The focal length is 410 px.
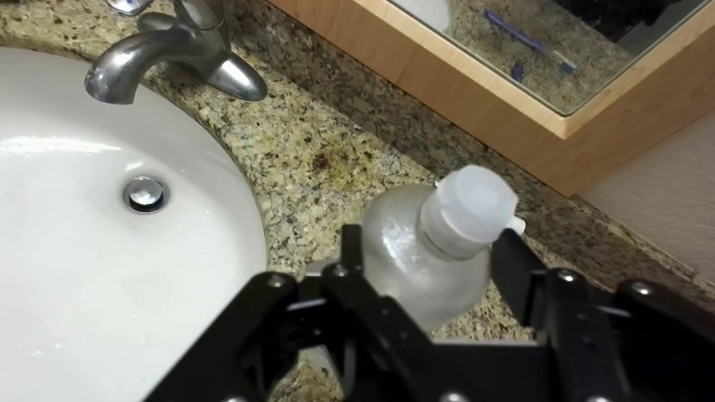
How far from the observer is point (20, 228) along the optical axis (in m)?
0.45

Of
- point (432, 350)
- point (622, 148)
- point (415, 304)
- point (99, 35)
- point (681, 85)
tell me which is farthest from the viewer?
point (99, 35)

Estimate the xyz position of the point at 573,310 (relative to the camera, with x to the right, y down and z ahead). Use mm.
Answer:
(53, 26, 100)

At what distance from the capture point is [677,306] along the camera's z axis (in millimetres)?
109

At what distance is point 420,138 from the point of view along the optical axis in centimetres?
49.2

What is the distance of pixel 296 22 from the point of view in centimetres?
44.5

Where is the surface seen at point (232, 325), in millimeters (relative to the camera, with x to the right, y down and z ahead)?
(-30, 29, 97)

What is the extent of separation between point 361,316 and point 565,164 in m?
0.40

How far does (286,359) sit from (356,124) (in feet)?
1.40

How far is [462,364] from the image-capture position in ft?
0.29

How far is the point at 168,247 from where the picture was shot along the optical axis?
19.89 inches

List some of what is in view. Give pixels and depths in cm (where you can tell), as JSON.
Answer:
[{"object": "faucet", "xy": [174, 55], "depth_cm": 38.8}, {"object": "granite bench", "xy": [302, 137], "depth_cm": 47.8}, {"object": "clear bottle", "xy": [433, 257]}, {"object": "white sink", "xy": [111, 268], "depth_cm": 46.9}]

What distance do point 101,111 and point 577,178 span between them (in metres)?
0.54

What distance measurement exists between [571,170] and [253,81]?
363 mm

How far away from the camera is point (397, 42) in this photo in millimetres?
415

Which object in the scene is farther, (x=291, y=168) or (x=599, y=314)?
(x=291, y=168)

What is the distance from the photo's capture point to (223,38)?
437 millimetres

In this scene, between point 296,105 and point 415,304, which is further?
point 296,105
